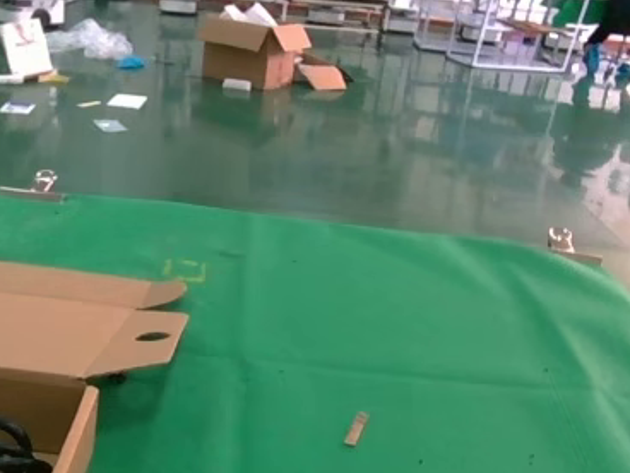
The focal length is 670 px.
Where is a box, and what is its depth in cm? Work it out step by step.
Location: (250, 52)
Edge pixels: (204, 48), (294, 58)
Span in pixels = sqrt((294 - 204)^2 + (58 - 48)^2) = 91 px
Actual span ≈ 57.4 cm
Depth = focal length * actual span / span in pixels = 670 * 57.4 / 91 = 422.6 cm
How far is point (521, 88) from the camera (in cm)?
507.4
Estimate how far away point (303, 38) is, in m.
4.269
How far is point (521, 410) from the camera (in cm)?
47.7
